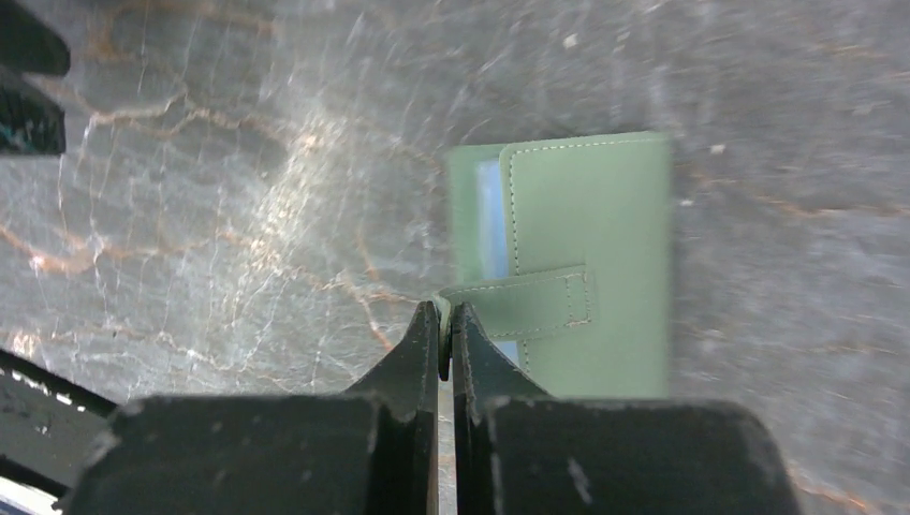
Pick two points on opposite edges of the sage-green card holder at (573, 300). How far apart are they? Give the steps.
Actual size: about 8.8 cm
Opposite edges: (455, 261), (669, 265)
Size in pixels = sqrt((669 - 455)^2 + (265 - 261)^2) = 214 px
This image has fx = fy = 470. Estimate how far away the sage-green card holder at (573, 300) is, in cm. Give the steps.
Depth = focal length * actual size / size in pixels = 470 * 8.8 / 214 = 19.3 cm
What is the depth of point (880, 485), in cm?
20.5
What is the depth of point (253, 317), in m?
0.195
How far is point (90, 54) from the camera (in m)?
0.179
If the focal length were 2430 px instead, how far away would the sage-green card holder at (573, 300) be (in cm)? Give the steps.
Depth = focal length * actual size / size in pixels = 2430 * 8.8 / 214 = 99.9 cm
